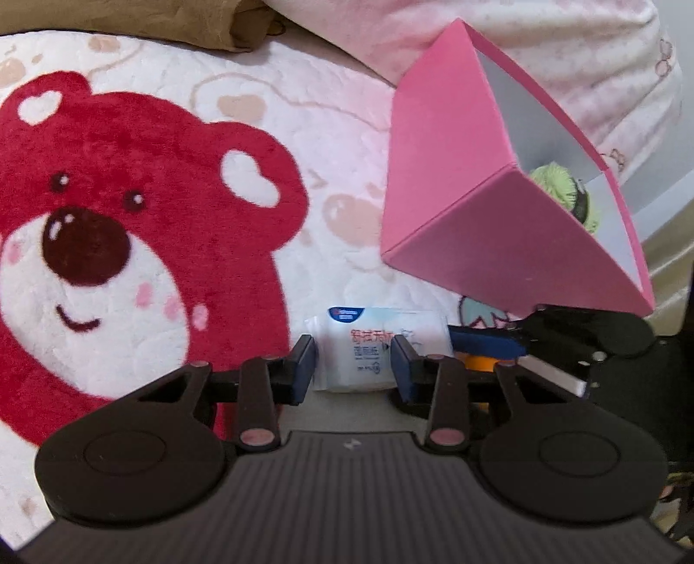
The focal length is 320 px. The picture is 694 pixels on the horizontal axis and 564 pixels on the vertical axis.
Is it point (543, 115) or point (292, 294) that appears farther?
point (543, 115)

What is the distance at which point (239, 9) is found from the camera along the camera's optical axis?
18.7cm

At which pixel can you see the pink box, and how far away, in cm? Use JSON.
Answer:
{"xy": [500, 243], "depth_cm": 17.4}

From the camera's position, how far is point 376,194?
22.9cm

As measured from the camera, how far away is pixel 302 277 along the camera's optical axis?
0.176m

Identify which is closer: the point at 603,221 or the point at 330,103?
the point at 330,103

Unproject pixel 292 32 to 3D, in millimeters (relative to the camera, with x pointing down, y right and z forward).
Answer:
(-241, -57, 254)

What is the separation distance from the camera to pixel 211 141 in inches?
6.90

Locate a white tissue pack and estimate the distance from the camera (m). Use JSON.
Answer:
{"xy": [376, 347], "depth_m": 0.146}

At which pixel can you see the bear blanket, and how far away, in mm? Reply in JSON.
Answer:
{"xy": [129, 226], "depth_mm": 136}

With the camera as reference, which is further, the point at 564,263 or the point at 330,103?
the point at 330,103

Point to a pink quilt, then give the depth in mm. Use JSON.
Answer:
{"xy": [541, 48], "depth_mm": 217}

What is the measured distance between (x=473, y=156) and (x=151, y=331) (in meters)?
0.176

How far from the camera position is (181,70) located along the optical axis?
7.05 inches

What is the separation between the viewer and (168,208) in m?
0.149

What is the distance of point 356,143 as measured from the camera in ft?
0.777

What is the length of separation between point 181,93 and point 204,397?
0.659 ft

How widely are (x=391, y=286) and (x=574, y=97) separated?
31.7 centimetres

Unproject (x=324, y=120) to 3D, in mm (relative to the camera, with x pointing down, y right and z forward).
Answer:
(-117, -20, 228)

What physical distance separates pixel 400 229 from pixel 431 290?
5.4 cm

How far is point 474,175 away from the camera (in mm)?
143
